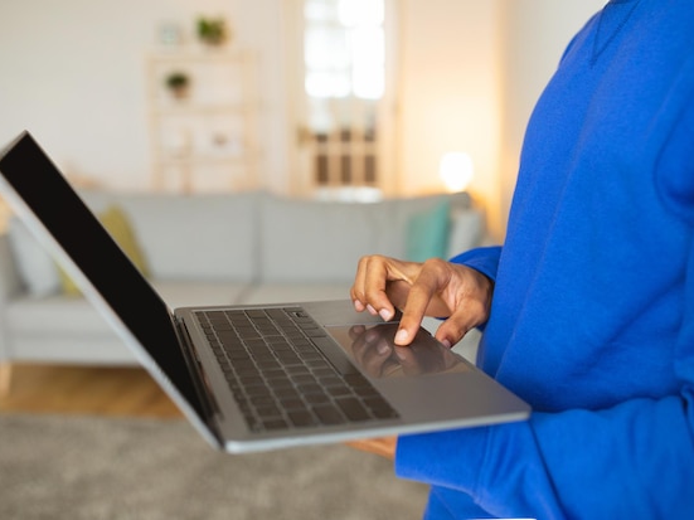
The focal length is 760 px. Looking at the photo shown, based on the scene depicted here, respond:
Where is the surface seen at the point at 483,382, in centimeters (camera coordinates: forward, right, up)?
(60, 11, -10)

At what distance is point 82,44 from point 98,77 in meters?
0.27

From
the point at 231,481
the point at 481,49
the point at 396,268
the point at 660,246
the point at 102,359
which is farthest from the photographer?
the point at 481,49

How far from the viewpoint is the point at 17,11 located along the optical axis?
5750 mm

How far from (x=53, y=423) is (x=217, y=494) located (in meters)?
0.93

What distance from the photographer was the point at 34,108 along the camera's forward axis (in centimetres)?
586

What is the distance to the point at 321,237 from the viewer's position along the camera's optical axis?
3.57 metres

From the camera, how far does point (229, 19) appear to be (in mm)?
5789

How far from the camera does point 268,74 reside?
588 centimetres

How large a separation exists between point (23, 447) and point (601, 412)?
2.65 m

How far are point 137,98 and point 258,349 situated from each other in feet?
18.3

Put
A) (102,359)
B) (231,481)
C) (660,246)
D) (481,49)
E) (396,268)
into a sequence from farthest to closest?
1. (481,49)
2. (102,359)
3. (231,481)
4. (396,268)
5. (660,246)

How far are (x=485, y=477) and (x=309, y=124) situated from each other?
5626mm

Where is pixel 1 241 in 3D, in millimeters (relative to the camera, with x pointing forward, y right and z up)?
(3430, -1542, 84)

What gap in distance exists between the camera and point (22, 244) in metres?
3.44

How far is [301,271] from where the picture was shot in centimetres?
358

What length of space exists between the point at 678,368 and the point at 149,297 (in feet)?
1.65

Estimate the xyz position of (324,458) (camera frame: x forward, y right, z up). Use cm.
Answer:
(265, -8, -69)

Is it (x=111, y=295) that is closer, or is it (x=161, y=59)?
(x=111, y=295)

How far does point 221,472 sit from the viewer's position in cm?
255

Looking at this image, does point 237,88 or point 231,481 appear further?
point 237,88

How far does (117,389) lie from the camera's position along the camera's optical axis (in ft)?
11.1

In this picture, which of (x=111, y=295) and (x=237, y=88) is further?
(x=237, y=88)
